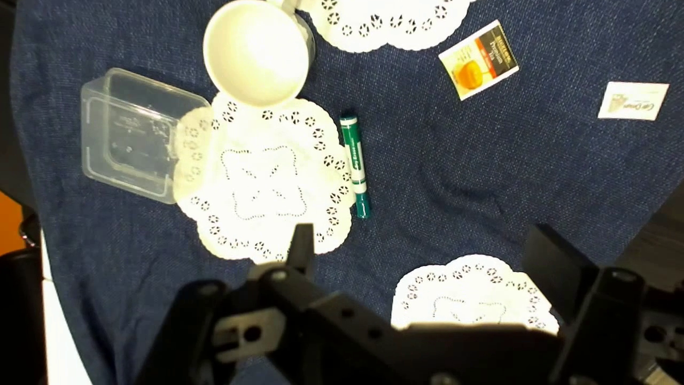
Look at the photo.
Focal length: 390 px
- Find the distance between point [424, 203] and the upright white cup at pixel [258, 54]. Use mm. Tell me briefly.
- That's roughly 264 millimeters.
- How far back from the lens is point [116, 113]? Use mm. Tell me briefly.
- Estimated at 426 millimeters.
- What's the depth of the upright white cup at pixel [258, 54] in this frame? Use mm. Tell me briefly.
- 352 millimeters or so.
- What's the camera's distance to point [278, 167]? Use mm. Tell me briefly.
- Approximately 490 millimeters.
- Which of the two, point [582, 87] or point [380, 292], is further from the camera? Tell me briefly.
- Point [380, 292] lies farther out.
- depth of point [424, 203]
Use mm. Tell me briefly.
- It's about 492 millimeters away.
